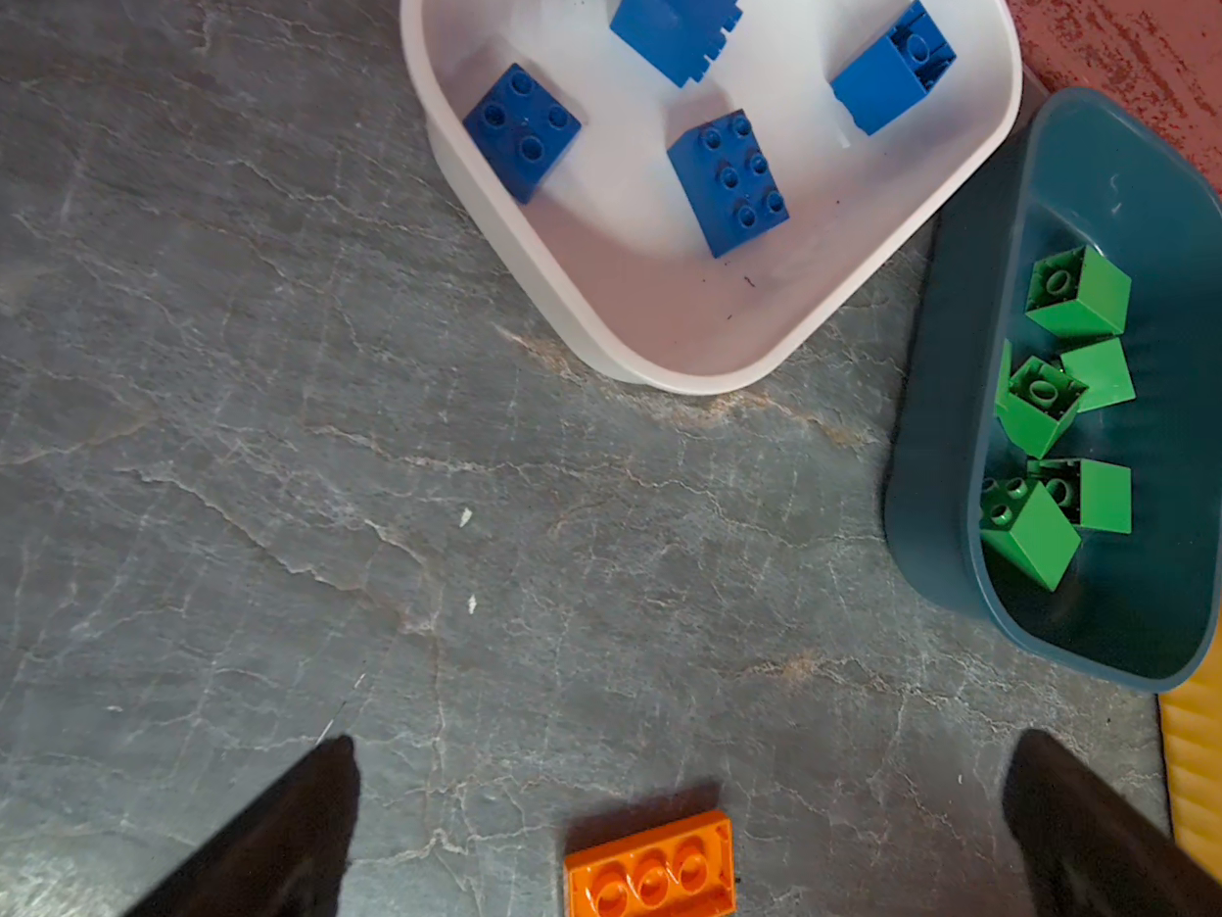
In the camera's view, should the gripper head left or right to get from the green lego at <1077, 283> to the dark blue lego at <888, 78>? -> Left
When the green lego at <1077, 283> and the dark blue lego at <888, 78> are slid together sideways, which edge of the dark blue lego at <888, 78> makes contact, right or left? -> Right
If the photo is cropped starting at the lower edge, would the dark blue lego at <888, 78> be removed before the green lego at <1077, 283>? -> No
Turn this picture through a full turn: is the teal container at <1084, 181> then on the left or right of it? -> Right
